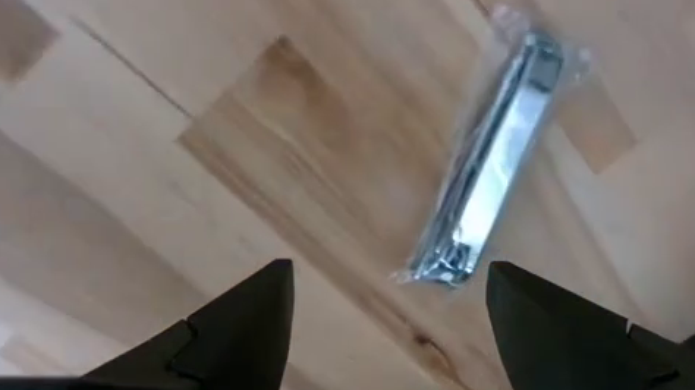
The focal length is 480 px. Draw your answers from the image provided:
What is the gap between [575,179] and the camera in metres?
0.15

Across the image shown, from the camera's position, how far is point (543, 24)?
0.14 meters

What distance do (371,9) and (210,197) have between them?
0.07 meters

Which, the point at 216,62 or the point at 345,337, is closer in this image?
the point at 216,62

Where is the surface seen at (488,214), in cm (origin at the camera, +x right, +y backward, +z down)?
(4.4, -14.6, 0.6)

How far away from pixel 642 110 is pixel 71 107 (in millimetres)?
169

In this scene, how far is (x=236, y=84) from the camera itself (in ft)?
0.44

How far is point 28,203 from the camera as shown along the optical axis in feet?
0.46

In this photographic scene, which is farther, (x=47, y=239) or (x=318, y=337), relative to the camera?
(x=318, y=337)

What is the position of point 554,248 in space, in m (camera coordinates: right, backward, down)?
(0.071, -0.161, 0.018)

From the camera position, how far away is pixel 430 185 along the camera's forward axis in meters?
0.15

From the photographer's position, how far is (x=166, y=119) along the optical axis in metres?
0.14

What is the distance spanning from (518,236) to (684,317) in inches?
3.16

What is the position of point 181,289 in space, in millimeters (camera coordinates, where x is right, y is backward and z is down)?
(-55, -155, 31)

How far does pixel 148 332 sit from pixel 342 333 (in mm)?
66

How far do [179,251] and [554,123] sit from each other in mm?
123

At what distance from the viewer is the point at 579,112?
0.475 ft

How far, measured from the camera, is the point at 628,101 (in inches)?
5.71

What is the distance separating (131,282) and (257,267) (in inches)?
1.60

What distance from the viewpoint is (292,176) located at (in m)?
0.14

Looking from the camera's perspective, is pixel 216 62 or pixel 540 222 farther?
pixel 540 222
